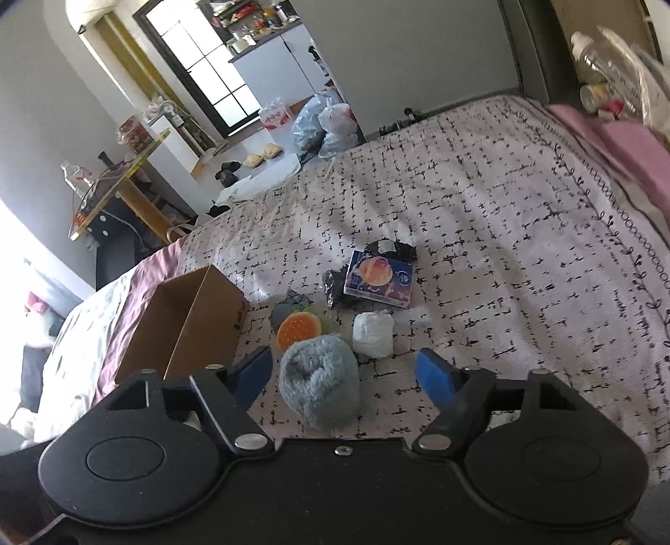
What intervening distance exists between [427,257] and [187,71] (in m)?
3.325

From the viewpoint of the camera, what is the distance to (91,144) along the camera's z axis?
123.1 cm

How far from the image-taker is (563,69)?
1.348ft

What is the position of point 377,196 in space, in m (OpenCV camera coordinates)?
(0.055, -0.129, 0.494)

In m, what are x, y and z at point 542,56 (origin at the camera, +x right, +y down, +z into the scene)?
(0.406, -0.449, 0.420)

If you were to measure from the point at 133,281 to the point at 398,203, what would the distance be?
2.583 feet

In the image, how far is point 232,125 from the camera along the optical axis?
293.3 centimetres

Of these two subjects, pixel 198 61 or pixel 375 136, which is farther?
pixel 198 61

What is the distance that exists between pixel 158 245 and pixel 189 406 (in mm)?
1661

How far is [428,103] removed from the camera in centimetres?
134.8

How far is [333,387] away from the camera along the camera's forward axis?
255 millimetres

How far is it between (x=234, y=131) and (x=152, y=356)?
3193mm

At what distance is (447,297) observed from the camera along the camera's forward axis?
1.074 feet

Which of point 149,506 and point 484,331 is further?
point 484,331

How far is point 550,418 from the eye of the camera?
0.181ft

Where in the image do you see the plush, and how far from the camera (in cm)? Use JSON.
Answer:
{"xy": [320, 379], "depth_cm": 25.9}

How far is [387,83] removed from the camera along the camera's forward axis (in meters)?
1.272

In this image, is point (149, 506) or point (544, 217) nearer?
point (149, 506)
